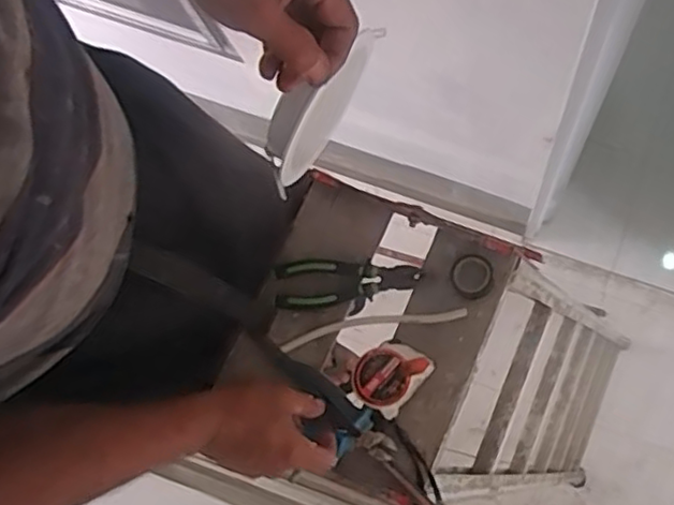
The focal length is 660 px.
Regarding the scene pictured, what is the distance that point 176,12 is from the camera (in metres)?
1.78

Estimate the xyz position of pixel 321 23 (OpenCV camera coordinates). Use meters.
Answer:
(-0.007, -0.147, 0.442)

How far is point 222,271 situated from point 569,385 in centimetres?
102.4

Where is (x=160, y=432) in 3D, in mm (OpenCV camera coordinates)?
(-118, 126, 492)

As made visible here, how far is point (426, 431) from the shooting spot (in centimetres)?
67.6

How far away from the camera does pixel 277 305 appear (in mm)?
722

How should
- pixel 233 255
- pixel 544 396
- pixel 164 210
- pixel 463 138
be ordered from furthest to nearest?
pixel 463 138
pixel 544 396
pixel 233 255
pixel 164 210

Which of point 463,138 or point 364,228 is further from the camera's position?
point 463,138

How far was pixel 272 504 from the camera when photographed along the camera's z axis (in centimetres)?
223.7

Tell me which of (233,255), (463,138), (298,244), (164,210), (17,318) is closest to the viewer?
(17,318)

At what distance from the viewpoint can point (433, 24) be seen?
1278 millimetres

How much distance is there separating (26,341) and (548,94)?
1.18m

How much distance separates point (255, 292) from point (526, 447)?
0.70 meters

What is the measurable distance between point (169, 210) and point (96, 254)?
0.526 ft

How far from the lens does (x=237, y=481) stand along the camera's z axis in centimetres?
237.2

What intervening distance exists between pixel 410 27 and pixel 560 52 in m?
0.32

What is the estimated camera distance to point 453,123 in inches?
69.84

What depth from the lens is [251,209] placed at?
700 millimetres

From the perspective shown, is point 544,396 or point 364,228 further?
point 544,396

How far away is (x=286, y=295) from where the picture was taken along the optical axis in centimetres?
72.7

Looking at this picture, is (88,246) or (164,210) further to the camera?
(164,210)

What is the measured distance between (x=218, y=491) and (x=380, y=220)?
1.78 meters

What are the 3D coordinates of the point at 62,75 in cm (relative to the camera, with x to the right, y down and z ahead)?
(-13.1, -8.7, 36.8)
